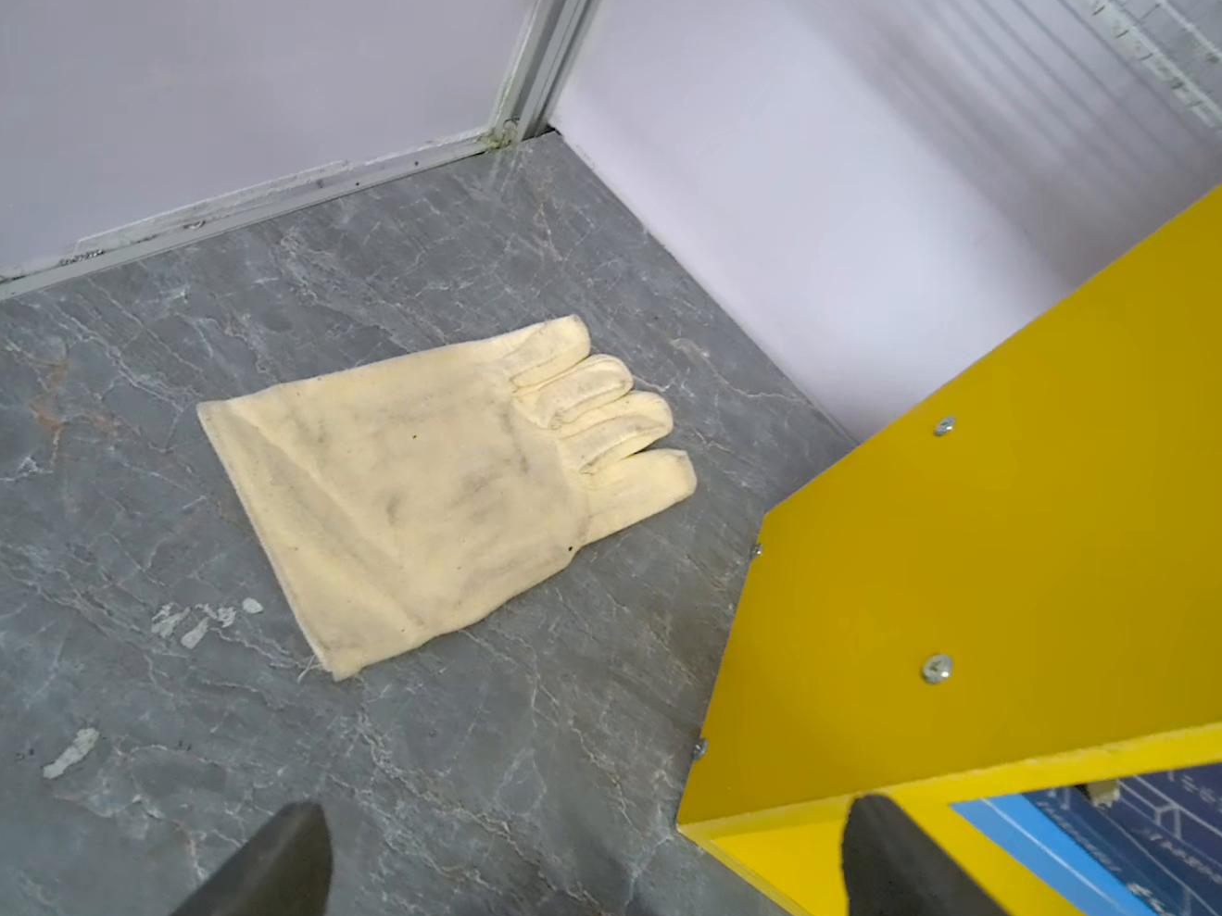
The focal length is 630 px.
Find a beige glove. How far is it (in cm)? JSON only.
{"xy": [429, 474], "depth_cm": 31.0}
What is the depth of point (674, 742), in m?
0.31
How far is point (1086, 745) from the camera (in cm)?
15.2
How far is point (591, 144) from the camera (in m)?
0.54
